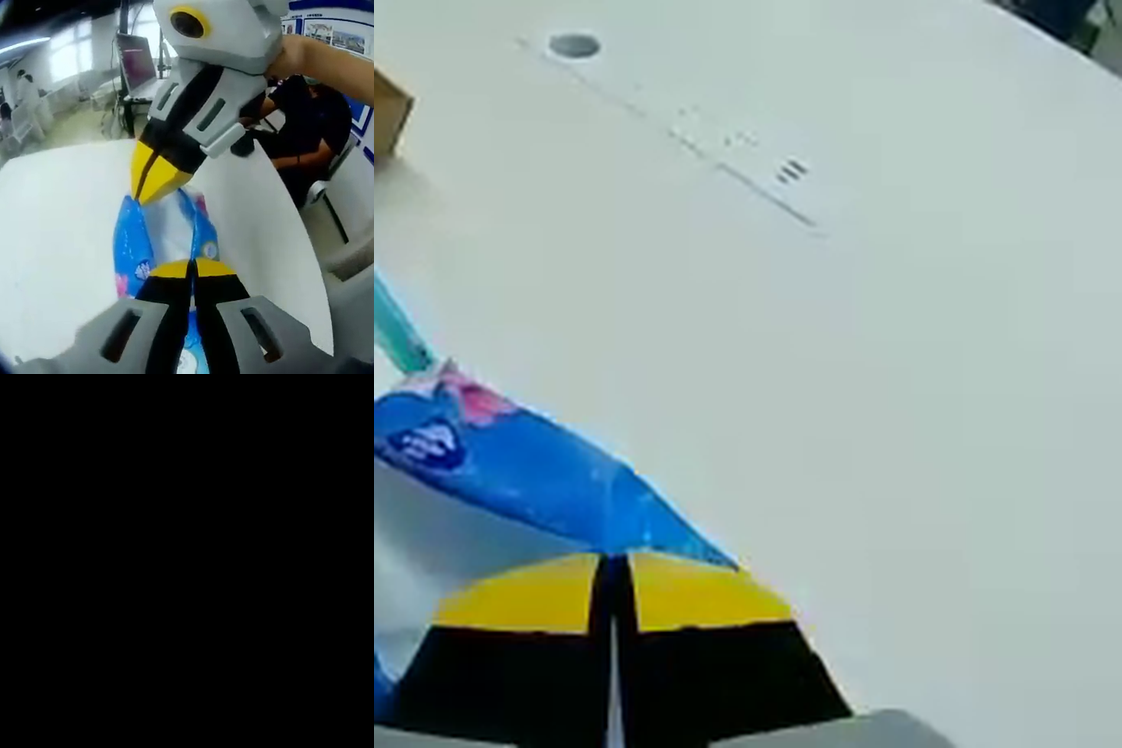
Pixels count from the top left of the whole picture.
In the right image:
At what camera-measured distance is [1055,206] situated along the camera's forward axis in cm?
50.7

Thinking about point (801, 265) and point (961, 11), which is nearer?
point (801, 265)

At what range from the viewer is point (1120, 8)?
7.276 ft

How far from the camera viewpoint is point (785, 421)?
329mm

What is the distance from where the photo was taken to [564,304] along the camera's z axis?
13.23 inches

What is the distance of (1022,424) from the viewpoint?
36.3 centimetres

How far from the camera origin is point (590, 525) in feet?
0.452

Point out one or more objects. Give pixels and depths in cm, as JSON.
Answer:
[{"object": "blue pack", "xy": [499, 463], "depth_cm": 14.7}]

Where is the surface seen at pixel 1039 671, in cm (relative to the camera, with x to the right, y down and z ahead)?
(14.0, 14.1, 27.8)

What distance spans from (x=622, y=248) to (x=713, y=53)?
256mm

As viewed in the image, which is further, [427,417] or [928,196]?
[928,196]

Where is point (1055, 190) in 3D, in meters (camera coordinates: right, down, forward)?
(0.266, -0.141, 0.524)

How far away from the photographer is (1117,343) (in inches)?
16.72

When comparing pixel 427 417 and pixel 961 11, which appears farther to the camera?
pixel 961 11

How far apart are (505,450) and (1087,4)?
2.857 metres

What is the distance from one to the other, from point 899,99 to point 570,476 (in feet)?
1.658

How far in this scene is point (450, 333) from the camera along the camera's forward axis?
309 millimetres

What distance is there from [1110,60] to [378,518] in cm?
306.9
